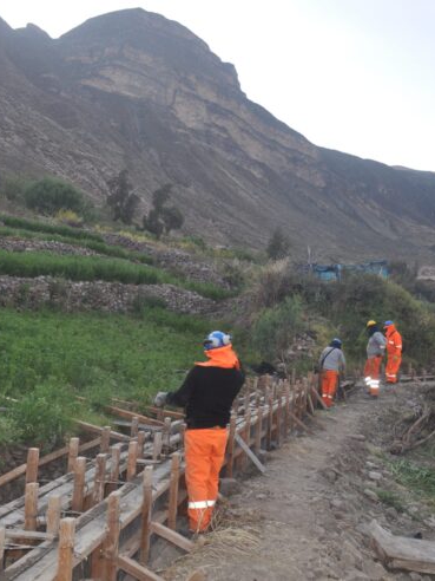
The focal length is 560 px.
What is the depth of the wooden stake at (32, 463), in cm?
458.6
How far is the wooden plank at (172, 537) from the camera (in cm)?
444.5
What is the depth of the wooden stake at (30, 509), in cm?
395.9
